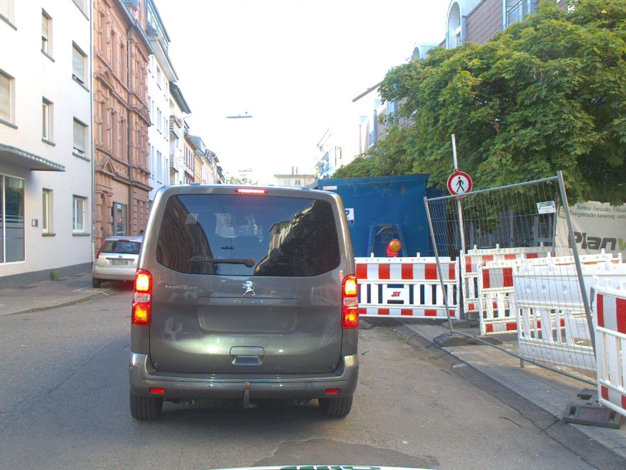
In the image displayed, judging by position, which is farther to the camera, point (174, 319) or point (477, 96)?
point (477, 96)

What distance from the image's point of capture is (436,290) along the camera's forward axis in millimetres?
12716

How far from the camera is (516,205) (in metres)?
10.5

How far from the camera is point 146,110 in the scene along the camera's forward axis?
123ft

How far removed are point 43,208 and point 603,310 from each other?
1864 cm

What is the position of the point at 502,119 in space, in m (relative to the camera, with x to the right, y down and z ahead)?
(3.76, -2.19, 12.61)

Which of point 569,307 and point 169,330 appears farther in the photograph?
point 569,307

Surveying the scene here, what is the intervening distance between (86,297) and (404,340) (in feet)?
29.3

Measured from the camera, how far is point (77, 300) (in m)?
14.7

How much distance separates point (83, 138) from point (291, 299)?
2284 cm

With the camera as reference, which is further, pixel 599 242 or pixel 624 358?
pixel 599 242

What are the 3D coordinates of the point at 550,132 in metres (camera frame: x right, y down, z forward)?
(3.55, -1.46, 9.54)

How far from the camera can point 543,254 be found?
10.5m

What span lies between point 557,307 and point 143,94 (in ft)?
111

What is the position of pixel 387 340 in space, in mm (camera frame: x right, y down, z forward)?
(1134, 1527, 9621)

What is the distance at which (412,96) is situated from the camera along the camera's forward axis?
1243 cm

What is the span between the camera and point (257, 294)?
4.73 meters

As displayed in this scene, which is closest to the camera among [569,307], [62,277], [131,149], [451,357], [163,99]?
[569,307]

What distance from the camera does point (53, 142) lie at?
21.2 m

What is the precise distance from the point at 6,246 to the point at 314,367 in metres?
14.8

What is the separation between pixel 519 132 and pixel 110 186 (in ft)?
73.7

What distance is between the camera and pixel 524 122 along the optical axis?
32.8 feet

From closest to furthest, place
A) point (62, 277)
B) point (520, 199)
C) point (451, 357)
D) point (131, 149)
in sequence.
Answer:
point (451, 357) < point (520, 199) < point (62, 277) < point (131, 149)
